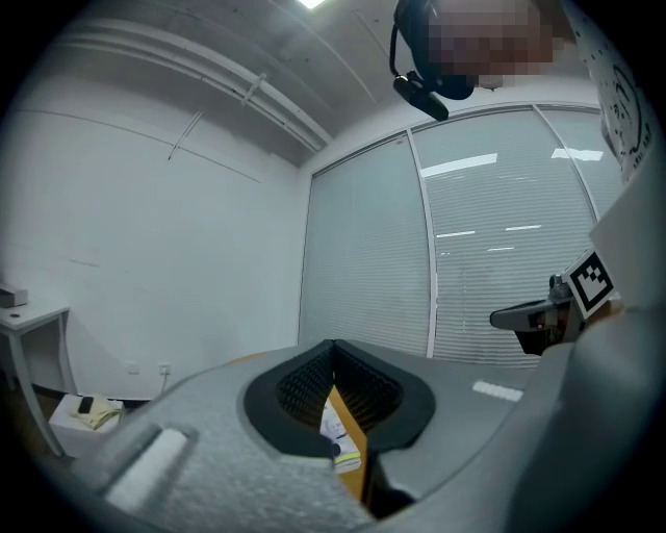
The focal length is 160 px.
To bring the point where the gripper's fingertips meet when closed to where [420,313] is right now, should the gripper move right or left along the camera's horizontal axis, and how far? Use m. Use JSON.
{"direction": "right", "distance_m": 0.497}

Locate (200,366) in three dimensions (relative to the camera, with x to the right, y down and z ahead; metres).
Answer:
(-1.053, 0.822, 0.914)

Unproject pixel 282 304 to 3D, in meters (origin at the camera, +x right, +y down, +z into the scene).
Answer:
(-0.507, 0.411, 1.574)

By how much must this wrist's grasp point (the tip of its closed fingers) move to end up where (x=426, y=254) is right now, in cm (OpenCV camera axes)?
(54.3, -11.5, 72.2)

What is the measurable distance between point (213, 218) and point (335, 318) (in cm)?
130.9

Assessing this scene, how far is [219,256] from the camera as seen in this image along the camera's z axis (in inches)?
45.36

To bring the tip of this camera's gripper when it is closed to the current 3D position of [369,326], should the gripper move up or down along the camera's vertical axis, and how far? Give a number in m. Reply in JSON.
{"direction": "down", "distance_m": 0.350}

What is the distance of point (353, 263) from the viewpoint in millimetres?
1148

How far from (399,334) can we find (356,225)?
0.826 metres

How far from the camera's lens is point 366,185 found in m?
1.184

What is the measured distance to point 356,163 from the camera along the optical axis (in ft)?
4.244

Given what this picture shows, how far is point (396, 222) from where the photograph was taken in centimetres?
98.1

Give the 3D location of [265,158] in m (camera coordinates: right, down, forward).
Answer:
(-0.753, -1.230, 1.537)

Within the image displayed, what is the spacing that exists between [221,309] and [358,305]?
1.103 meters

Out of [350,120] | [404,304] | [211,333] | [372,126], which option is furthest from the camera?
[350,120]

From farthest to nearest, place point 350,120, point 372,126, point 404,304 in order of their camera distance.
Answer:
1. point 350,120
2. point 372,126
3. point 404,304

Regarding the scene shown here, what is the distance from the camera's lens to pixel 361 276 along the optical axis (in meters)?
1.086

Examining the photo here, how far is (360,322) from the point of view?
1.030 m

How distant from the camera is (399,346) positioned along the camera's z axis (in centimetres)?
83.7

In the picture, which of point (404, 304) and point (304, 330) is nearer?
point (404, 304)

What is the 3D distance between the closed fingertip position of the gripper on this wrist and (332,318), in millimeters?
1135

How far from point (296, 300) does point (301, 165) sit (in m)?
1.735

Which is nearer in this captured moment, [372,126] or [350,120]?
[372,126]

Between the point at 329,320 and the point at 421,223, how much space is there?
0.954 metres

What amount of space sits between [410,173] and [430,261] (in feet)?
2.147

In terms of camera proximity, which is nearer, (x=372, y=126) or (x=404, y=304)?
(x=404, y=304)

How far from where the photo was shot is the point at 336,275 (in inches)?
48.34
